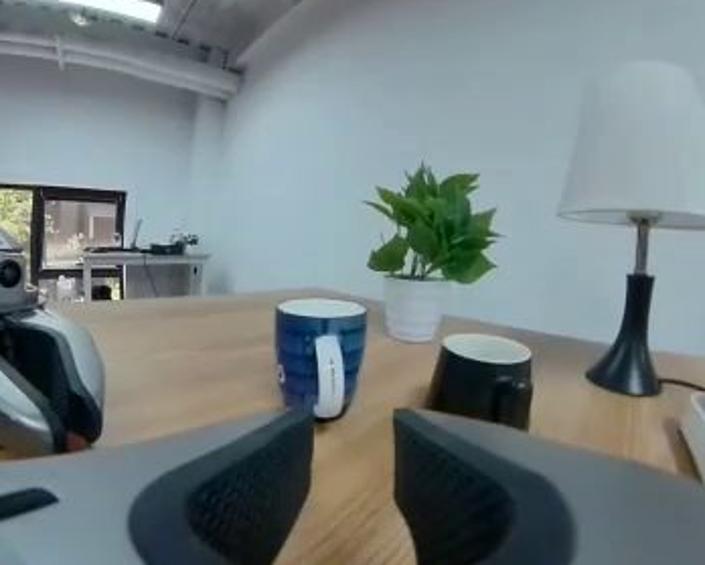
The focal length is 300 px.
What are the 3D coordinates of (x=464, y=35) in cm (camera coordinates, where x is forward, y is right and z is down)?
(101.0, 47.5, -103.2)

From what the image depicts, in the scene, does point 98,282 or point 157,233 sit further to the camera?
point 157,233

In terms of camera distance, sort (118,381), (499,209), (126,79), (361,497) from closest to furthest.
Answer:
(361,497) → (118,381) → (499,209) → (126,79)

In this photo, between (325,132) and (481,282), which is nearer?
(481,282)

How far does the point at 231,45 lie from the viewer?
8.316ft

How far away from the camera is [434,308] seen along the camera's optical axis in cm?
46.2

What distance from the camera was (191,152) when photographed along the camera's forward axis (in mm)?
2866

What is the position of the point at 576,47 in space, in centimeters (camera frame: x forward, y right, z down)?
(73.9, 78.1, -80.1)

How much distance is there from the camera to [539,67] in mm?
840

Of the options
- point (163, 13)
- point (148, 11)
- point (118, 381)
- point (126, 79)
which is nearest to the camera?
point (118, 381)

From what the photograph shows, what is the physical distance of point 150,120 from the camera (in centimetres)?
254.4

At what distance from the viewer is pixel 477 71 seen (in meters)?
1.003

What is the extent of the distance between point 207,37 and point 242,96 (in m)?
0.867

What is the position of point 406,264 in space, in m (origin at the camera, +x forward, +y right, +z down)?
(0.488, 0.087, -0.029)

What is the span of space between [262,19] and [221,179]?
4.995 ft

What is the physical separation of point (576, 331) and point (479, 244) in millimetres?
725

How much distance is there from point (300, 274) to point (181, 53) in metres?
2.786

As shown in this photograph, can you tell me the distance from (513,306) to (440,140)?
2.356ft

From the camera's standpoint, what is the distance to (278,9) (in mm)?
1833

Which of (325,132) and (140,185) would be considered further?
(140,185)

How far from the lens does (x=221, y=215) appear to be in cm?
272.6

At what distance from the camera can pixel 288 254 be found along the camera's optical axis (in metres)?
1.933

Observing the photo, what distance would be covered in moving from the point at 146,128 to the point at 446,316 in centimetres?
339.5
